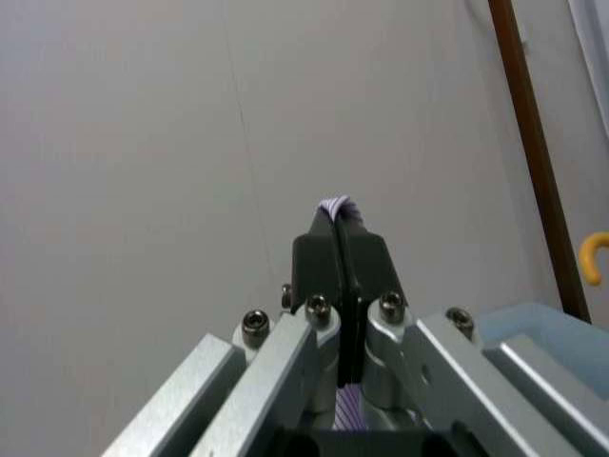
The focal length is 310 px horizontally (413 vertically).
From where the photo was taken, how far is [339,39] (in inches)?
32.19

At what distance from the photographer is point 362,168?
79.9 cm

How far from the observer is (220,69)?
74.2 cm

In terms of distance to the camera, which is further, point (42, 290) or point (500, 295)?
point (500, 295)

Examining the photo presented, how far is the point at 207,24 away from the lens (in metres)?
0.745

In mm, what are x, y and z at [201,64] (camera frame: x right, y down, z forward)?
(-239, -297, 732)

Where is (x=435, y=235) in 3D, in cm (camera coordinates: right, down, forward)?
(36.0, 1.1, 82.6)

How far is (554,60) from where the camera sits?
38.12 inches

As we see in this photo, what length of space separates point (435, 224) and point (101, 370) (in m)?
0.827

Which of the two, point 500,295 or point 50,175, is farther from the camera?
point 500,295

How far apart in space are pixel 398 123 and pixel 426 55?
0.186m

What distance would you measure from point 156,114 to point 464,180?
0.811 metres

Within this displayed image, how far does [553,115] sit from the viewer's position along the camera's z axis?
0.950 metres

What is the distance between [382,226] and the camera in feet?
2.595

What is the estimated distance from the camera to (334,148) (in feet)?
2.580

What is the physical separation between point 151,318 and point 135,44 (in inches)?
18.44

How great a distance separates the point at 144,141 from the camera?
0.689 m

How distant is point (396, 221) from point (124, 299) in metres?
0.654

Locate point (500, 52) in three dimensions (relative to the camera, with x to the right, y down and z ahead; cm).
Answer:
(60.3, -40.4, 92.8)

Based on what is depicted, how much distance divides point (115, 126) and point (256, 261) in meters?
0.384
